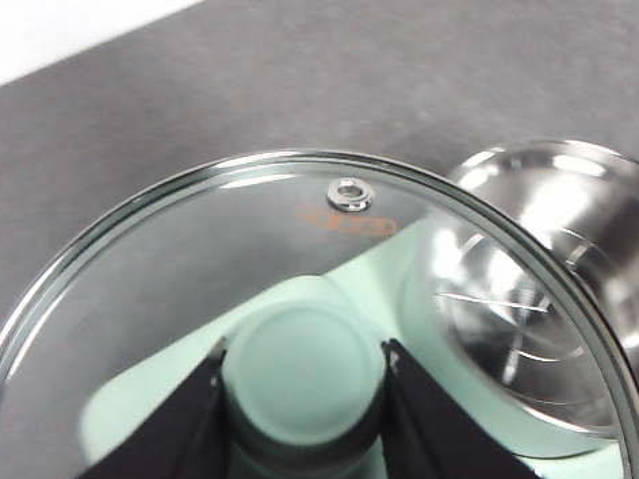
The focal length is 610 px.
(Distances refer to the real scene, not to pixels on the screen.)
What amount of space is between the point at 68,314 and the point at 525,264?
12.2 cm

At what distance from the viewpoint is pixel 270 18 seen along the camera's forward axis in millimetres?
562

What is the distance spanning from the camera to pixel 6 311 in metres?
0.438

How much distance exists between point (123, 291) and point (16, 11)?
0.412 metres

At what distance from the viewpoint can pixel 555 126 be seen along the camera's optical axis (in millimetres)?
518

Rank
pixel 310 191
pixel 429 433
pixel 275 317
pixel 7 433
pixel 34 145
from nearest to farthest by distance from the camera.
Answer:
pixel 429 433
pixel 275 317
pixel 7 433
pixel 310 191
pixel 34 145

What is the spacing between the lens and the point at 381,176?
0.584 feet

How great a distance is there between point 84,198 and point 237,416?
419mm

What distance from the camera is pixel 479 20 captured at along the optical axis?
0.566 meters

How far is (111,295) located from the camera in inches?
6.45

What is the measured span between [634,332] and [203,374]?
0.306 meters

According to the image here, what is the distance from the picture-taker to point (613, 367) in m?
0.155

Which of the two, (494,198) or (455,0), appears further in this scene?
(455,0)

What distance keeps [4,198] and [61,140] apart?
0.214ft

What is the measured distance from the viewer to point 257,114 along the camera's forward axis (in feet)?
1.690

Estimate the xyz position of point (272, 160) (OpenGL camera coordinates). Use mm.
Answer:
(-13, 23, -175)

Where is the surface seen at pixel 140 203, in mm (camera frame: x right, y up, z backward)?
(-49, 10, -166)

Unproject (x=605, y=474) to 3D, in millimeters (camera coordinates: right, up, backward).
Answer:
(158, -129, -350)

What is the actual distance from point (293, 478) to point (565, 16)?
575 mm

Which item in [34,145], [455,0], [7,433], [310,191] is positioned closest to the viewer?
[7,433]

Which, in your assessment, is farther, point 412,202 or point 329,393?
point 412,202

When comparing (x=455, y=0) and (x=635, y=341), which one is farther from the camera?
(x=455, y=0)

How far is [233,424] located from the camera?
4.15 inches
